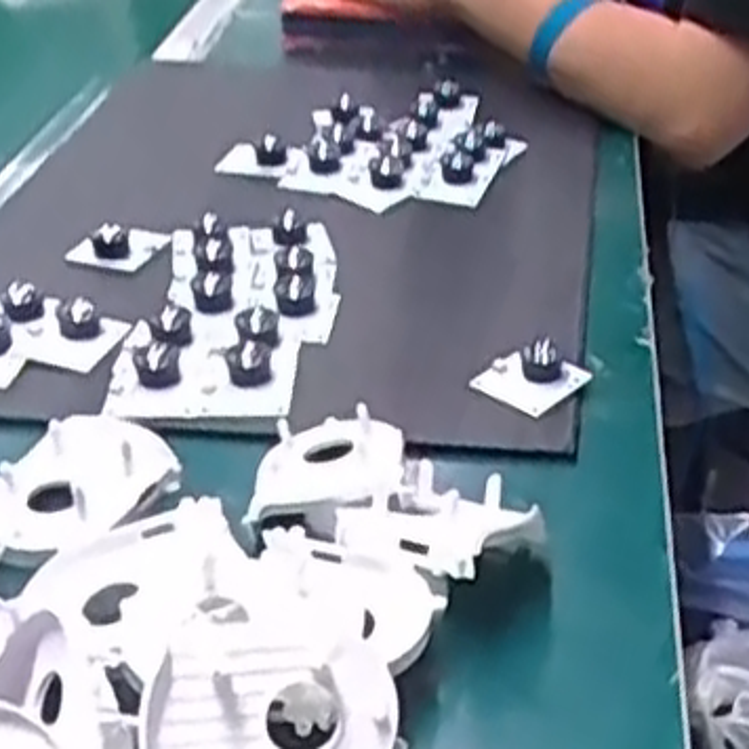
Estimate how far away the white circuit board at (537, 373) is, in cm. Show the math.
Endpoints: (469, 385), (592, 373)
True size ≈ 6.2 cm
Size in the image = √((592 − 469)² + (385 − 373)²) = 124 px
Focal length ≈ 1290 px
Distance = focal length × true size ÷ size in the image = 1290 × 6.2 ÷ 124 = 64.5 cm
